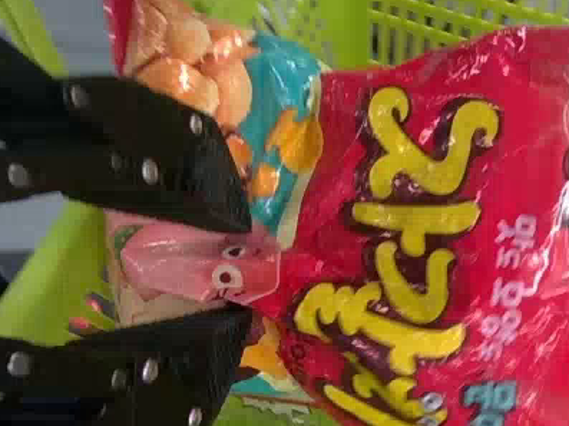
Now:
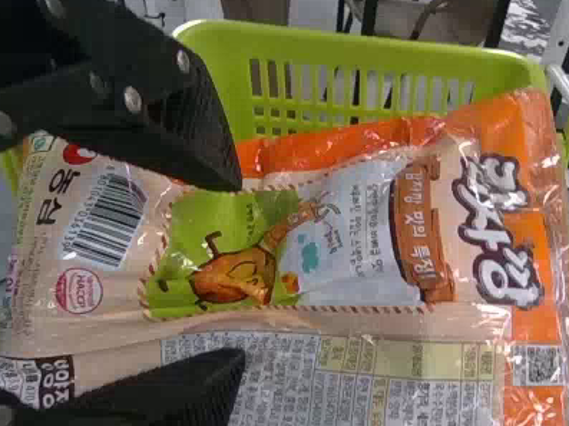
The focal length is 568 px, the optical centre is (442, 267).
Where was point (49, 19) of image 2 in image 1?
on the gripper
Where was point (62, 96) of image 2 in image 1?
on the gripper
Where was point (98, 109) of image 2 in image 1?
on the gripper
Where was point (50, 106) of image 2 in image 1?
on the gripper
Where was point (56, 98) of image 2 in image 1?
on the gripper
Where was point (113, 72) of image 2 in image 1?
on the gripper
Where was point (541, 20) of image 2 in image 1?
out of view
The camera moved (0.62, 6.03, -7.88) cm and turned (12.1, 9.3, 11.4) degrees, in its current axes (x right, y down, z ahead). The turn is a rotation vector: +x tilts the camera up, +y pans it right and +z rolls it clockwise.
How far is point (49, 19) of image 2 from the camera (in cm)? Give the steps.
In image 1: it moves with the camera, so can't triangulate
Depth ≈ 10.4 cm
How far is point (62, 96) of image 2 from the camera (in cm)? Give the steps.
In image 1: it moves with the camera, so can't triangulate
Depth ≈ 10.7 cm
